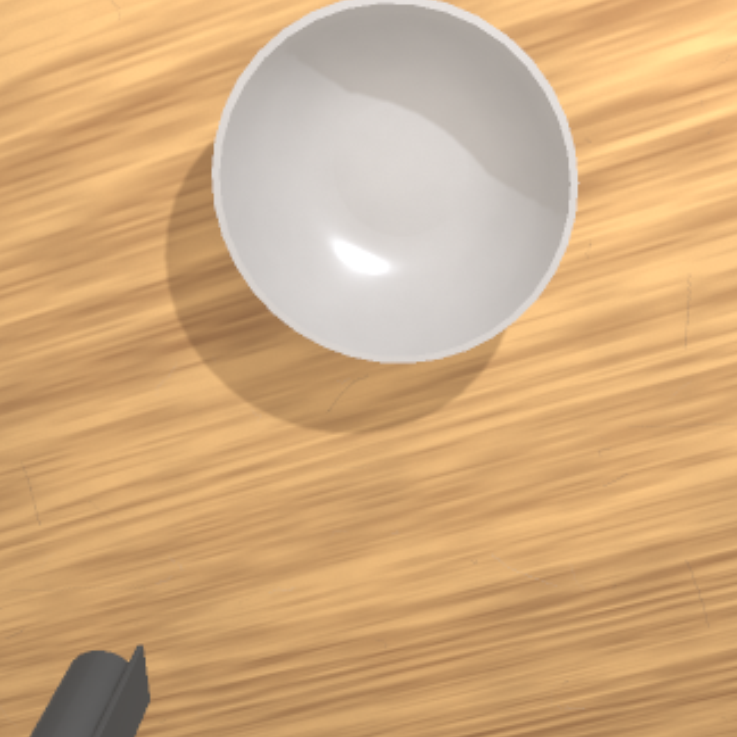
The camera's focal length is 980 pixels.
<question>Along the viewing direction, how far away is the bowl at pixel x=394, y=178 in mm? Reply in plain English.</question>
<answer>From where the picture was taken, the bowl at pixel x=394, y=178 is about 426 millimetres away.</answer>
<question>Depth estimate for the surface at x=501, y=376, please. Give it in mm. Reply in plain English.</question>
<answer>The camera depth at the surface at x=501, y=376 is 461 millimetres.</answer>
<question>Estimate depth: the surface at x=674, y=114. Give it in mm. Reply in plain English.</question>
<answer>The camera's distance to the surface at x=674, y=114 comes out to 409 millimetres.</answer>
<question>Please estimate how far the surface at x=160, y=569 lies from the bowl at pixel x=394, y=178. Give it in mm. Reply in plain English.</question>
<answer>From the surface at x=160, y=569 to the bowl at pixel x=394, y=178 it is 241 millimetres.</answer>
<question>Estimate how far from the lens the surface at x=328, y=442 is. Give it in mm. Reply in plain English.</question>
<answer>In camera coordinates, the surface at x=328, y=442 has a depth of 483 millimetres.</answer>
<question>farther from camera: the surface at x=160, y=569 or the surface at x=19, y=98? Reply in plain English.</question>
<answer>Checking the surface at x=160, y=569 against the surface at x=19, y=98, the farther from the camera turns out to be the surface at x=160, y=569.</answer>
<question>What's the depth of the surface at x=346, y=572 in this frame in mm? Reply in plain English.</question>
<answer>The distance from the camera to the surface at x=346, y=572 is 512 millimetres.</answer>
